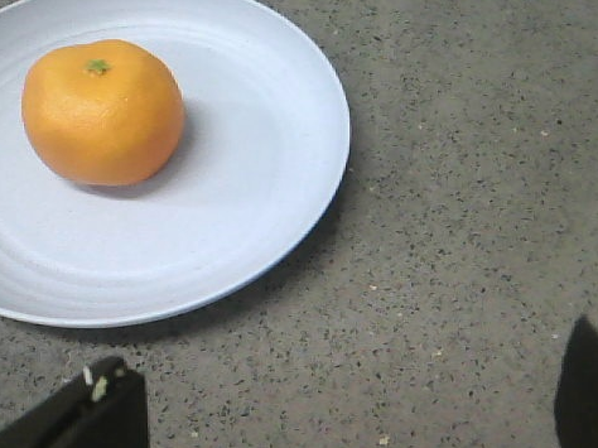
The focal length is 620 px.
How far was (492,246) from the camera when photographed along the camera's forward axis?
317 mm

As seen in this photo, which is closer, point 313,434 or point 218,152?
point 313,434

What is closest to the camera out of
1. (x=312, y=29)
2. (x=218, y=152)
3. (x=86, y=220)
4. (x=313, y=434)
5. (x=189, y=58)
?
(x=313, y=434)

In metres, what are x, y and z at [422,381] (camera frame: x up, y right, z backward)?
(-0.071, 0.055, -0.277)

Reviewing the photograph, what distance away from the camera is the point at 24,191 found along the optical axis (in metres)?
0.331

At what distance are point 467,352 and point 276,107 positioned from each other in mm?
173

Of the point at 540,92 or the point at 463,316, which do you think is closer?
the point at 463,316

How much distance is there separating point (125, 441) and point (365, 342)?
19.0 cm

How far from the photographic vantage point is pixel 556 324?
0.964 feet

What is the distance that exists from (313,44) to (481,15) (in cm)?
14.3

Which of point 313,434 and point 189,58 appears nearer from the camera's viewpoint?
point 313,434

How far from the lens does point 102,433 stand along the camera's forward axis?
100mm

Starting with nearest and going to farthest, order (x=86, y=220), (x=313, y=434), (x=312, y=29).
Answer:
1. (x=313, y=434)
2. (x=86, y=220)
3. (x=312, y=29)

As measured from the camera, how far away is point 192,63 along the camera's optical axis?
38.0 centimetres

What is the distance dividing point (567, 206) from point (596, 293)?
5.3cm

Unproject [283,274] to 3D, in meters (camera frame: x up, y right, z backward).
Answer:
(-0.025, -0.008, -0.307)

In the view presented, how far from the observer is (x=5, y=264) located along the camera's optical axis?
1.004ft

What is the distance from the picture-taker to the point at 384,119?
0.367 metres

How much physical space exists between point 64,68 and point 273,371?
167 millimetres

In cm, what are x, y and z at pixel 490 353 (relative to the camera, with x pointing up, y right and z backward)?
(-6.0, 8.9, -28.5)

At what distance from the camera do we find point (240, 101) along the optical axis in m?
0.368

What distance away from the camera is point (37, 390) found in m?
0.274

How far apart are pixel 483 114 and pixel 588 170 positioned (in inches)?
2.70
